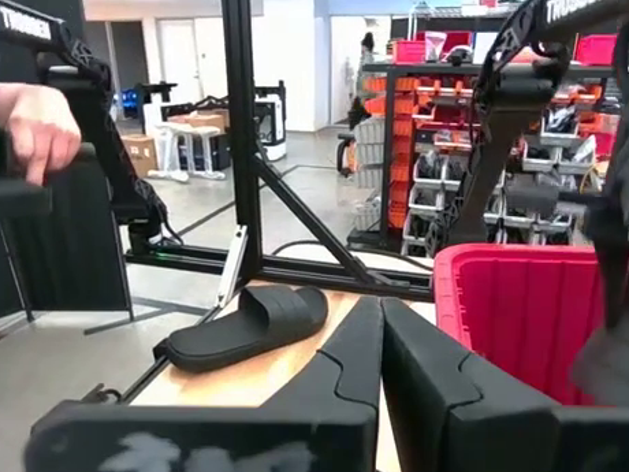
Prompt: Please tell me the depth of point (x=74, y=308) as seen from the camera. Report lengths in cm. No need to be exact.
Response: 228 cm.

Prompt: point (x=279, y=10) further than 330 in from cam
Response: No.

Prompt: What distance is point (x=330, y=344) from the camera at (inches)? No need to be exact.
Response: 3 in.

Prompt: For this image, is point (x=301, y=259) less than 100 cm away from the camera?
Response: Yes.

